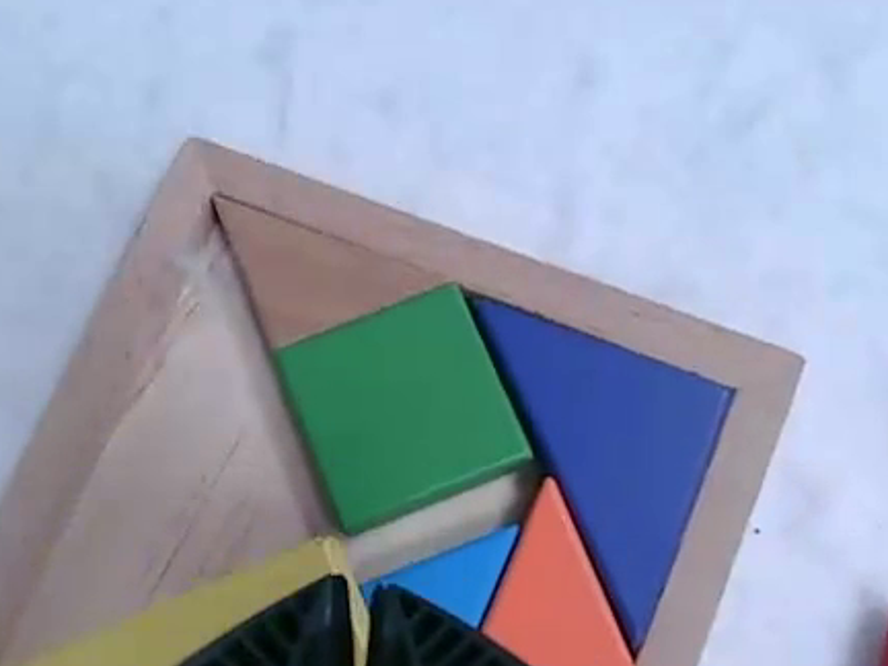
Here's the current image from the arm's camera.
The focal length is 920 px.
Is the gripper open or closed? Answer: Closed, or nearly so.
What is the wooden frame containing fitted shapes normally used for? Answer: It is normally used as a puzzle in which shaped pieces are arranged to fill the tray.
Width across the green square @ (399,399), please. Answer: 1.4 in
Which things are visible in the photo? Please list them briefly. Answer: Wooden tray, coloured puzzle blocks, black gripper fingers, pale surface.
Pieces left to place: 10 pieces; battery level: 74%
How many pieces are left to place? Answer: There are 10 pieces left to place.
